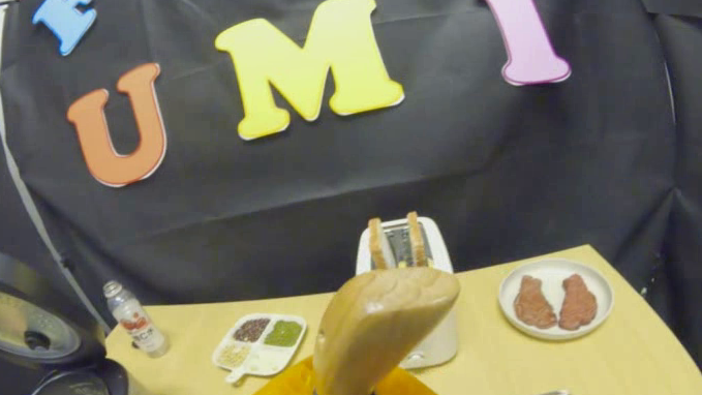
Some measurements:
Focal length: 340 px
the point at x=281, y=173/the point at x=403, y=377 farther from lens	point at x=281, y=173
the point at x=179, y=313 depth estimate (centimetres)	68.8
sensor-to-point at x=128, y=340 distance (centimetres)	60.0
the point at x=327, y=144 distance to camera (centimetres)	68.9
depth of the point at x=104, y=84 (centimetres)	62.5
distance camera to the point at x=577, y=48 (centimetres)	57.2
